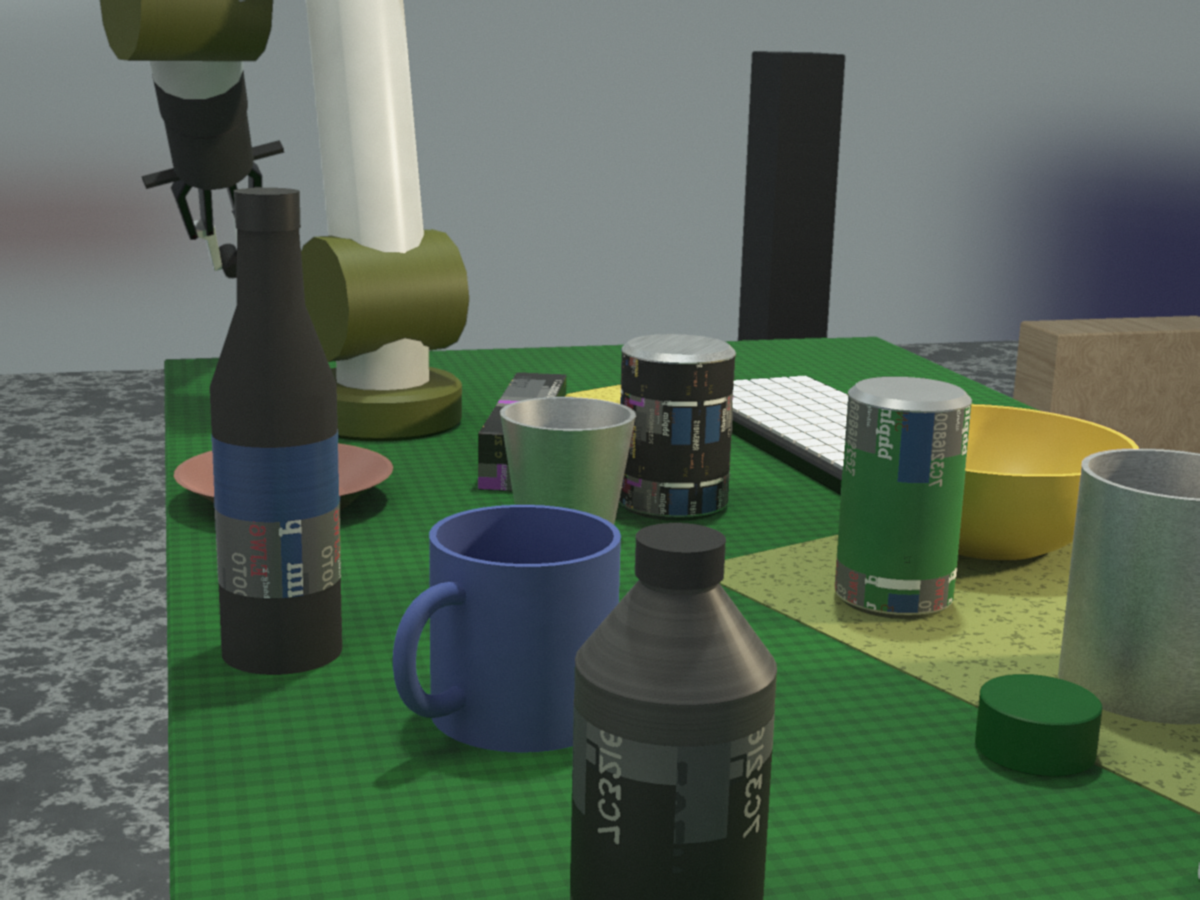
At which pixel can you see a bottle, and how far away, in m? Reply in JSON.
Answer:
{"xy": [672, 734], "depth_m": 0.492}

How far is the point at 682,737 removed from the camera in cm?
49.2

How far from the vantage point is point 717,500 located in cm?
100.2

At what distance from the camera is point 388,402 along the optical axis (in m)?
1.154

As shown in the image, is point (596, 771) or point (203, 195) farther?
point (203, 195)

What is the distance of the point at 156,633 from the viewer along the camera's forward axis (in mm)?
2959

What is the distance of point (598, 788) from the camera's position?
509 mm

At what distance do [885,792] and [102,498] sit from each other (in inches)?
133.67

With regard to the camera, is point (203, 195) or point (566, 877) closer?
point (566, 877)

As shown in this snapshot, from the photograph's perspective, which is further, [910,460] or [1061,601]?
[1061,601]

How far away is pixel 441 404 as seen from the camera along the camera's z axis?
1.179 m

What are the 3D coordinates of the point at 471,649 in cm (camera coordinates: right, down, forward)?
(-5.6, 8.7, 66.9)

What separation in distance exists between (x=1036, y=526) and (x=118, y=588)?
2.625 meters

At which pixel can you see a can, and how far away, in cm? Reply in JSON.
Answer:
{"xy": [901, 496], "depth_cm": 81.5}

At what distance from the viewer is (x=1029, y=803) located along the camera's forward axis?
64.3 centimetres

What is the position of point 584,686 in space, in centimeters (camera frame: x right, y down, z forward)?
(-0.5, 7.8, 50.8)

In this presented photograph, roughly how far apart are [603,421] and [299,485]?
0.953 feet

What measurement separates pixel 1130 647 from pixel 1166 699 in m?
0.029

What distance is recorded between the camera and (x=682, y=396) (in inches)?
38.21
